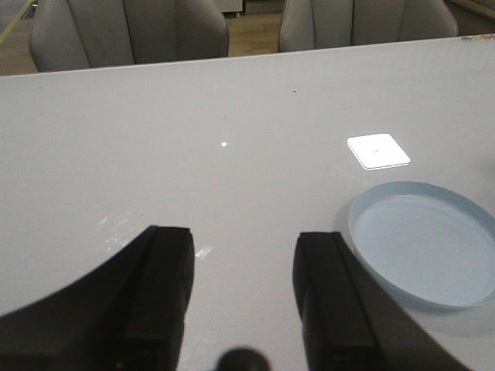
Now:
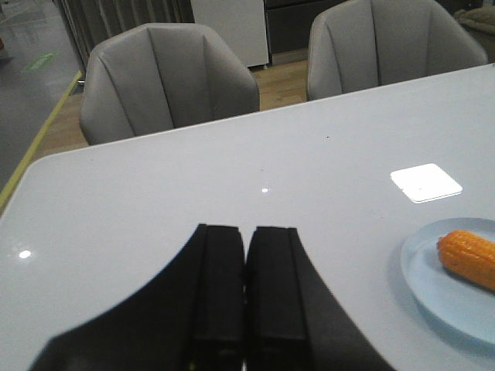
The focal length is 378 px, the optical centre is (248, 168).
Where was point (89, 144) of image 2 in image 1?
[38, 70]
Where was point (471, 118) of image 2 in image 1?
[433, 88]
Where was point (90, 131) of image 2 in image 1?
[41, 57]
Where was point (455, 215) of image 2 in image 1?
[404, 179]
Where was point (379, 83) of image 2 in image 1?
[351, 42]
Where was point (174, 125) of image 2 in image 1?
[135, 61]
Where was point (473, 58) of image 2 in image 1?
[445, 28]
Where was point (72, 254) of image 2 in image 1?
[13, 185]
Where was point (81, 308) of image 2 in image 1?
[20, 240]
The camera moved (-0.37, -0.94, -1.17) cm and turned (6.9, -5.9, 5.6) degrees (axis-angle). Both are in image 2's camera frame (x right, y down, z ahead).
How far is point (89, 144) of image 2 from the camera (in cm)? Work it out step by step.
Match in image 1: (38, 70)
Lens distortion: small
Without the rotation = (38, 70) rotated by (-6.9, 5.9, -5.6) degrees = (84, 138)
Shift in y = 138 − 144 = -6 px, too small to triangulate
Estimated depth ≈ 99.1 cm
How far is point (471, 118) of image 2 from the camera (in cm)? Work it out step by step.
Match in image 1: (433, 88)
Lens distortion: small
Without the rotation = (433, 88) rotated by (-6.9, 5.9, -5.6) degrees = (472, 111)
Shift in y = 111 − 118 = -7 px, too small to triangulate
Estimated depth ≈ 72.8 cm
